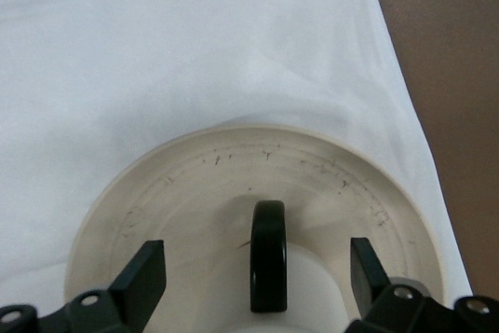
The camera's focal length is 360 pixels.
1. wondering how long the dark loop handle is
Reply in plain English.
The estimate for the length of the dark loop handle is 5 cm.
2. narrower than 3 cm, the dark loop handle?
yes
